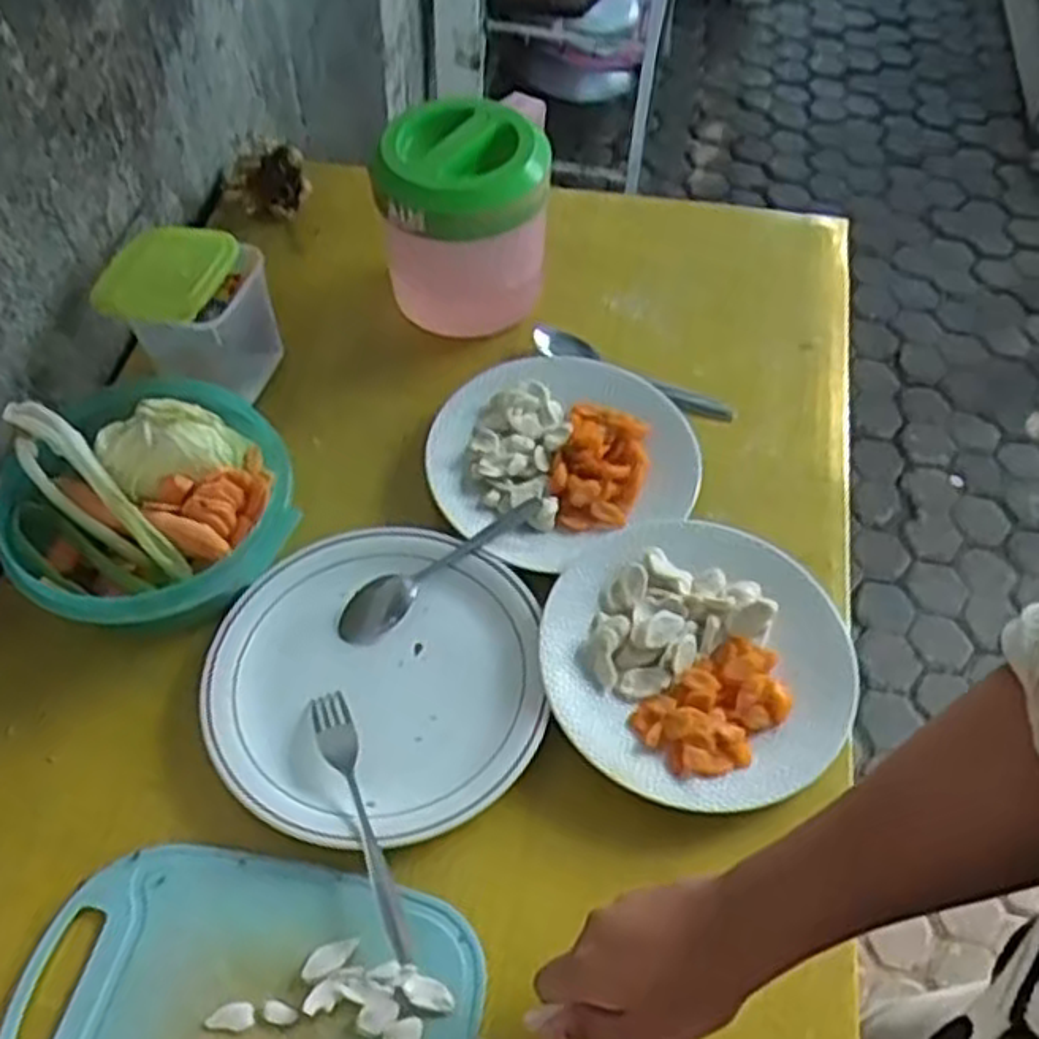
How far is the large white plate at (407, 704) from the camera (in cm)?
64.6
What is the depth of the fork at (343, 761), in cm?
59.3
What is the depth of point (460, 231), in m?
0.75
